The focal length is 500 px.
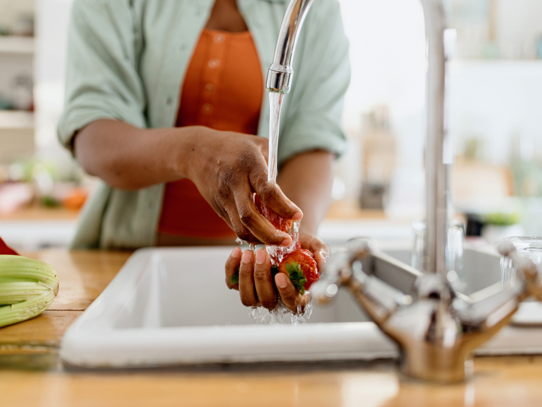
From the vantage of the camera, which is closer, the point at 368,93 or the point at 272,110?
the point at 272,110

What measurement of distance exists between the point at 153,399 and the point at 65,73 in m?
0.88

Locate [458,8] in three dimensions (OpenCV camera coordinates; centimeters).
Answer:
(108, -113, 290)

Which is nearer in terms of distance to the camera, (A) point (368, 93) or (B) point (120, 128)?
(B) point (120, 128)

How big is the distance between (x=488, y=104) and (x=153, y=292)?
8.89ft

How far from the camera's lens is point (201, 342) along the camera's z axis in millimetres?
451

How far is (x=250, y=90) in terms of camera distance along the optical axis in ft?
3.61

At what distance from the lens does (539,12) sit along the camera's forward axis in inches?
115

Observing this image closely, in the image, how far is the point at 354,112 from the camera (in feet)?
9.46

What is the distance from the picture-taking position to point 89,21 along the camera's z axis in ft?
3.24

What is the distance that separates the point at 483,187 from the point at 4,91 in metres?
2.74

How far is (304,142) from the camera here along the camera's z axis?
3.55 ft

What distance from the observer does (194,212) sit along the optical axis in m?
1.13

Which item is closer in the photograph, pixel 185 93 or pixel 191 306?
pixel 191 306

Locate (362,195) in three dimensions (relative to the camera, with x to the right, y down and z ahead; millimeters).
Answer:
(464, -41, 2543)

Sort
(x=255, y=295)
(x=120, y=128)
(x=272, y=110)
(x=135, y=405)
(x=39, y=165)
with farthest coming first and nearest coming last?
(x=39, y=165)
(x=120, y=128)
(x=255, y=295)
(x=272, y=110)
(x=135, y=405)

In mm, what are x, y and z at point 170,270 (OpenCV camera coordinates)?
(-182, 122, 908)

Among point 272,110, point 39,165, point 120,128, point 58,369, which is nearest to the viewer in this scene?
point 58,369

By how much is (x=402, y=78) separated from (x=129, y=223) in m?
2.17

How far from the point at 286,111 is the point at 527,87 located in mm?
2396

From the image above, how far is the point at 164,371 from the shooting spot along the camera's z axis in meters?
0.44

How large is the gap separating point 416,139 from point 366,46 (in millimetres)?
608

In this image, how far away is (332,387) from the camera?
42 centimetres
